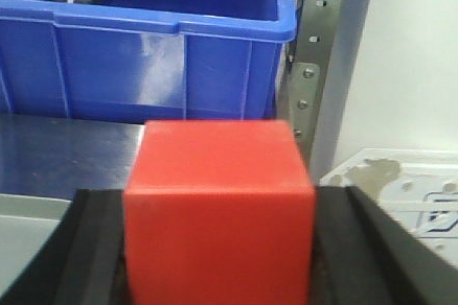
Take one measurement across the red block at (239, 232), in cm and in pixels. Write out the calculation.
Physical size ≈ 3.3 cm
Edges: (124, 232), (313, 232)
Size in pixels = 313 − 124 = 189 px
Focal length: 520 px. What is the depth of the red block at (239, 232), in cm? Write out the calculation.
Depth = focal length × physical size / size in pixels = 520 × 3.3 / 189 = 9.1 cm
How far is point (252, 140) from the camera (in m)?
0.113
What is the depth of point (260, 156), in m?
0.104
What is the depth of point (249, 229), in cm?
9.1
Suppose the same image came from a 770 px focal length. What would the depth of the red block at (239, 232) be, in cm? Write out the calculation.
Depth = focal length × physical size / size in pixels = 770 × 3.3 / 189 = 13.4 cm
